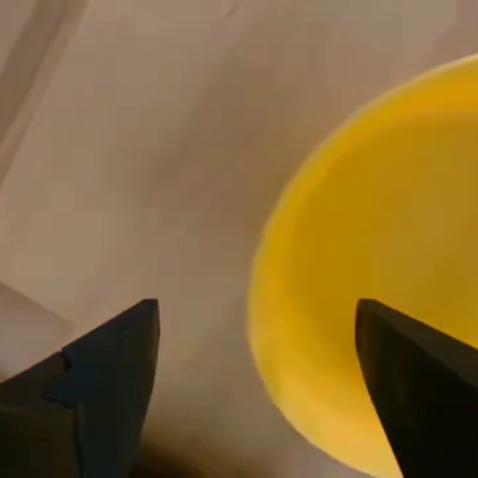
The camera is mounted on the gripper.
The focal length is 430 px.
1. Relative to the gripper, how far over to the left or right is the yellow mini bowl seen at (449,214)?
About 70 millimeters to the right.
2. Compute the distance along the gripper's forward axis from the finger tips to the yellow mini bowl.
Roughly 39 millimeters.
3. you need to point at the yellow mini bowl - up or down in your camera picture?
In the picture, up.
